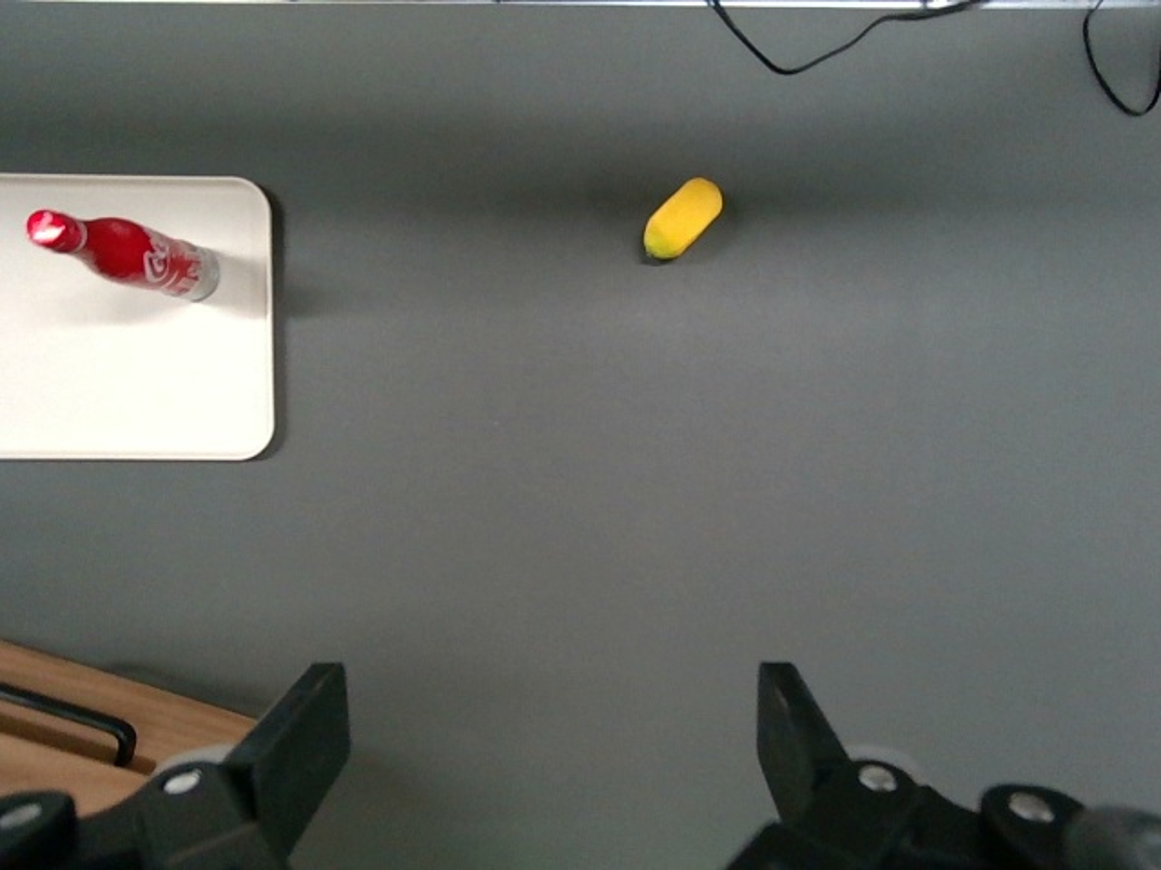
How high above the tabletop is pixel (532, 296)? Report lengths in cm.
0.0

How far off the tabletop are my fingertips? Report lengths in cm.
53.1

